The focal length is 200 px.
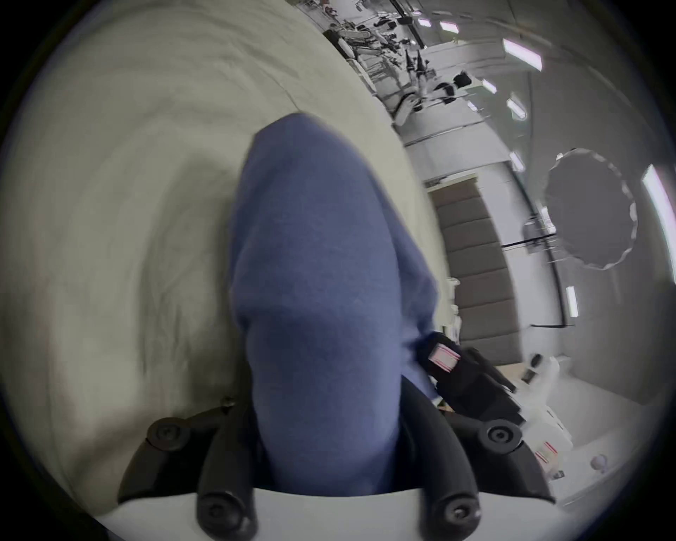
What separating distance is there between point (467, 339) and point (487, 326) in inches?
4.69

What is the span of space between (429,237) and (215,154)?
665mm

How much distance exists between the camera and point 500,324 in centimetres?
73.9

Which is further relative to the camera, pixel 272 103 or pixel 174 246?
pixel 272 103

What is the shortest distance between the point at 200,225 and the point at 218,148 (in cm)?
4.6

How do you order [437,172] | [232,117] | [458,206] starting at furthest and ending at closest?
1. [437,172]
2. [458,206]
3. [232,117]

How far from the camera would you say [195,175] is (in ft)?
0.228

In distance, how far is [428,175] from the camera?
98.75 inches

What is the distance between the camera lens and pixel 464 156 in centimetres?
220.2

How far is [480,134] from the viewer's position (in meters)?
2.091

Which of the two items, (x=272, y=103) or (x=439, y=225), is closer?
(x=272, y=103)

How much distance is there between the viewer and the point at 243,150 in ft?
0.304

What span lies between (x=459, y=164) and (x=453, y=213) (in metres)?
1.924

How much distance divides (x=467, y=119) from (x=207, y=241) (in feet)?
13.380

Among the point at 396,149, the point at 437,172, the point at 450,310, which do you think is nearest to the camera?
the point at 396,149

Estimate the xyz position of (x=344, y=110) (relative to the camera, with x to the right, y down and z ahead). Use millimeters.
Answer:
(9, -250, 245)

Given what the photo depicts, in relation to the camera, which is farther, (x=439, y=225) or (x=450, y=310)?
(x=439, y=225)

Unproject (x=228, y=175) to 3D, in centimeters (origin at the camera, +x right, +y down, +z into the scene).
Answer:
(-5.6, -4.9, 8.4)

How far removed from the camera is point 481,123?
2106 millimetres

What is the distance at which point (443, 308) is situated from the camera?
1.909 feet

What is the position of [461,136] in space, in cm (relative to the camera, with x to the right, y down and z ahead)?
(195.9, -214.4, 229.6)

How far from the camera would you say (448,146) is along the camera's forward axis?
94.94 inches

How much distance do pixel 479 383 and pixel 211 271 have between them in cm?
21.0
